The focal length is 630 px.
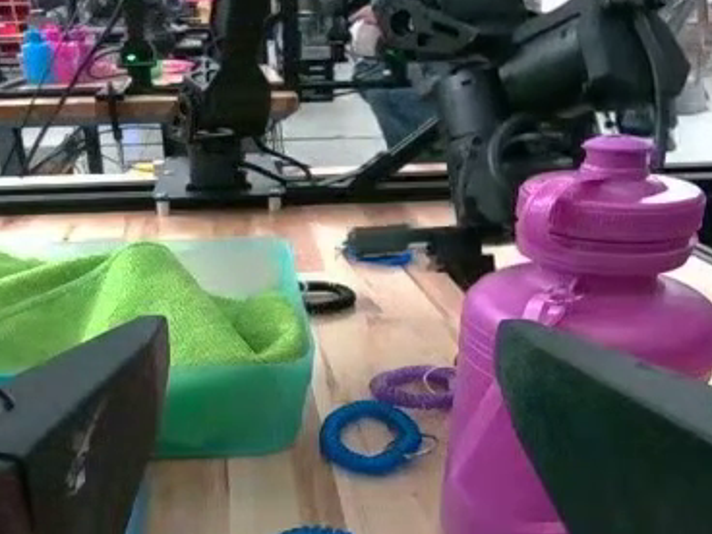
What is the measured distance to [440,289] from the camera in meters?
0.54

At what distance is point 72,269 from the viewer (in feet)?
1.24

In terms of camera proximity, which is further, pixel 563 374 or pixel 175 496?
pixel 175 496

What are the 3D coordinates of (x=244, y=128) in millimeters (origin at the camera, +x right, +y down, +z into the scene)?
(-124, -153, 680)

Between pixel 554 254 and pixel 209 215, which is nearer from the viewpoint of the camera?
pixel 554 254

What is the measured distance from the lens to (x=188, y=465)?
1.046 ft

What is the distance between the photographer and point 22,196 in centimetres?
66.8

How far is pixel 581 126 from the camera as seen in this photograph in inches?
15.22

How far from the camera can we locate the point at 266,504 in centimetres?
30.0

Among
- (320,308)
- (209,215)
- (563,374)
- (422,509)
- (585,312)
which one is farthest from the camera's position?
(209,215)

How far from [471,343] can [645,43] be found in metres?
0.22

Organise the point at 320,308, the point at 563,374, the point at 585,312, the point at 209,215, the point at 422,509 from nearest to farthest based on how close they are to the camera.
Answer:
1. the point at 563,374
2. the point at 585,312
3. the point at 422,509
4. the point at 320,308
5. the point at 209,215

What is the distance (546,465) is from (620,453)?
1.9cm

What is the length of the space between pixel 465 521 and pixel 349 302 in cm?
24.9

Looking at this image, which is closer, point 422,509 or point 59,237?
point 422,509

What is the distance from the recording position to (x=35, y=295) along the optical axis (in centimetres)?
36.8

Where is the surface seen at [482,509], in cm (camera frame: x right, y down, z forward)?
(4.9, 9.7, 26.0)

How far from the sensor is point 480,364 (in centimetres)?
24.1

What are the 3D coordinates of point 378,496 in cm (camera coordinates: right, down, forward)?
(1.0, 11.2, 31.2)

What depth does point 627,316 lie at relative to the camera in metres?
0.22

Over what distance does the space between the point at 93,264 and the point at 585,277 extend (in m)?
0.29

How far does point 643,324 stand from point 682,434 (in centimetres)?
16.1

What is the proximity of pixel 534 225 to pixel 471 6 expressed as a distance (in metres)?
0.23
